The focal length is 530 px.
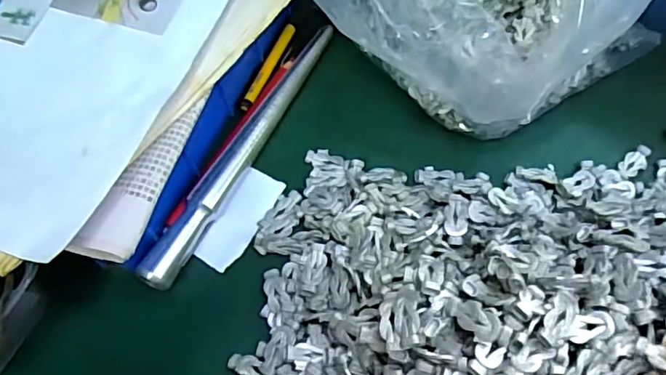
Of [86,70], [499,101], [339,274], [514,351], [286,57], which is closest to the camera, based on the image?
[514,351]

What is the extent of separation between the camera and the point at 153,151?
28.3cm

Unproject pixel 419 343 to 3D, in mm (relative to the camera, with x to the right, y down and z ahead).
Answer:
(43, 77, 262)

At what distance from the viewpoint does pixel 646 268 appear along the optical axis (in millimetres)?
293

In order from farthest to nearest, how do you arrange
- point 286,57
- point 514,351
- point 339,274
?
point 286,57, point 339,274, point 514,351

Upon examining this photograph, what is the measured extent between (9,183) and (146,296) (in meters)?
0.114

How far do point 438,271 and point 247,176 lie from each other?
162 mm

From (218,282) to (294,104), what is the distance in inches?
5.87

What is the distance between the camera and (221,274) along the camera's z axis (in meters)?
0.355

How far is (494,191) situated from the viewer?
14.17 inches

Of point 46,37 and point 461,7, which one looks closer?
point 46,37

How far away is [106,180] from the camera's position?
263mm

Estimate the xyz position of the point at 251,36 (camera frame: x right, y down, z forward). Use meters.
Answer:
(-0.050, -0.091, 0.323)

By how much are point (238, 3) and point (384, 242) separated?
0.561ft

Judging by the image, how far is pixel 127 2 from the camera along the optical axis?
31.7cm

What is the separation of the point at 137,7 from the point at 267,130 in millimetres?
121

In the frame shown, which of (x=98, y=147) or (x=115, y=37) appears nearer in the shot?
(x=98, y=147)

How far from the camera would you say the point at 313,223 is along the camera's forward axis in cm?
36.2

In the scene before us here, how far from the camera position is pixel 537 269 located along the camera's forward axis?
0.947ft

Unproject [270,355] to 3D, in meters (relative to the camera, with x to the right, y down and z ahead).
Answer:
(-0.038, 0.100, 0.319)

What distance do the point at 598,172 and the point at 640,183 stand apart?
2.8cm

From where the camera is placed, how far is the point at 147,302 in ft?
1.137

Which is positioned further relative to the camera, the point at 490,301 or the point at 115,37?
the point at 115,37
